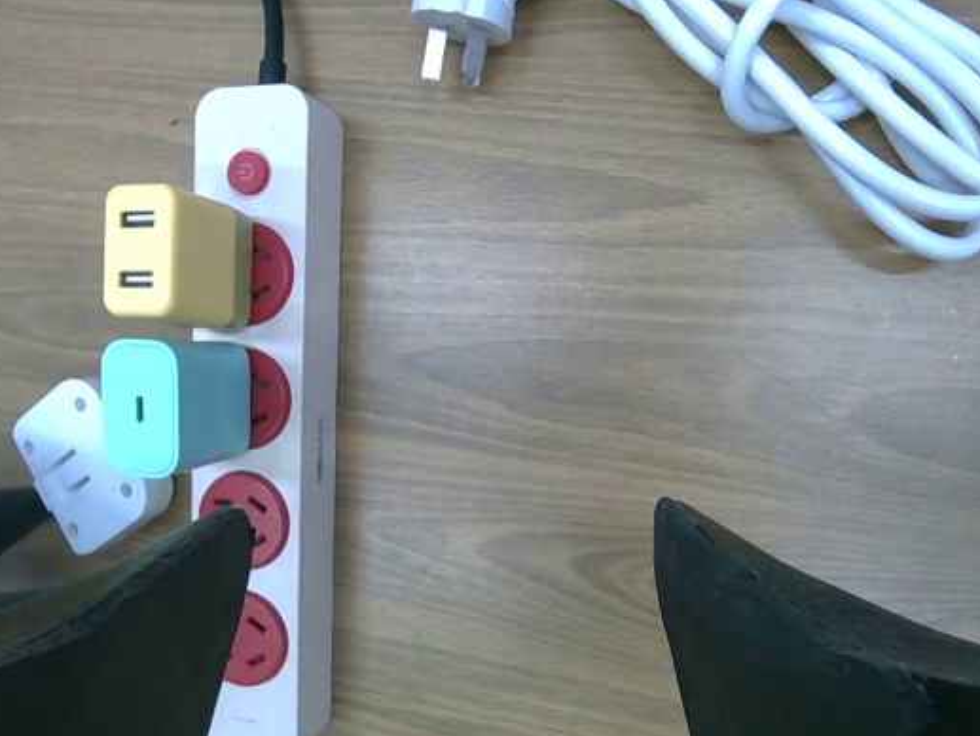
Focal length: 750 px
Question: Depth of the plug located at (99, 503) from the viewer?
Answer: 30.3 cm

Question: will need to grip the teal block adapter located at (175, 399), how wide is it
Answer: 4.6 cm

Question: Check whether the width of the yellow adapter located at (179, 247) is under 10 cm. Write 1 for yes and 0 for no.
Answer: 1

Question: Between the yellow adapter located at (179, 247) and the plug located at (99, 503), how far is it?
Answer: 13.4 cm

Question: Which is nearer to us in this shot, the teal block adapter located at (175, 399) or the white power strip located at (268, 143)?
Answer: the teal block adapter

